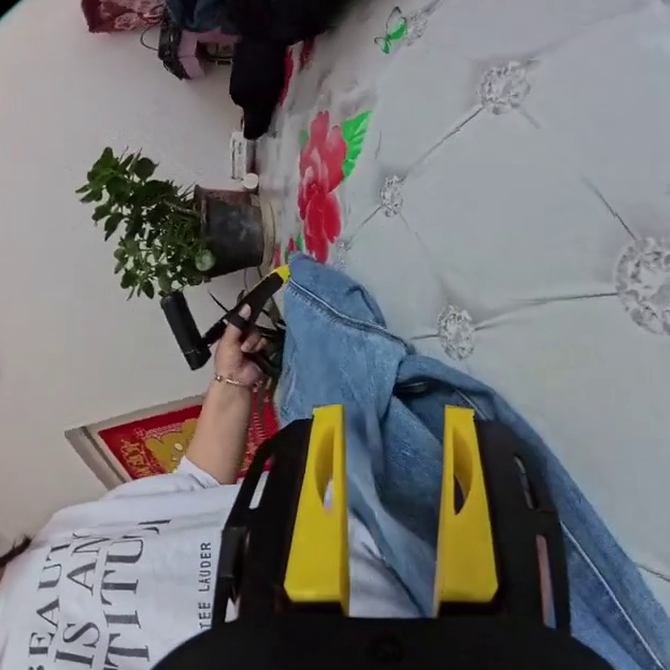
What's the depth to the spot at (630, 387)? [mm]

77mm

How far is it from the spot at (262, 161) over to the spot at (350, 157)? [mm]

649mm

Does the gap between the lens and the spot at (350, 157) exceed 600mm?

nope

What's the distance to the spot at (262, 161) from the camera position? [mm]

806mm

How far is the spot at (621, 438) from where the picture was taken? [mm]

79mm

